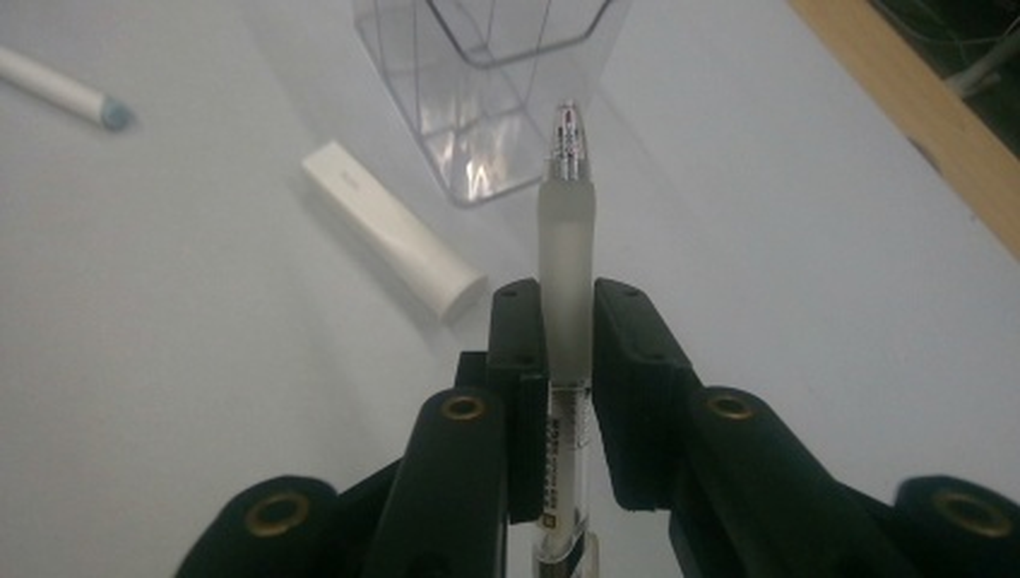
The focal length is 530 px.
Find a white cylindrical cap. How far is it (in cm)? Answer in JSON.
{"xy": [441, 278], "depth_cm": 19.9}
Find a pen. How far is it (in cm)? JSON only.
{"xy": [564, 191], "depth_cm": 8.6}
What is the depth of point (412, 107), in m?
0.254
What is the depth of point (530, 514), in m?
0.076
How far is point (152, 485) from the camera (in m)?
0.178
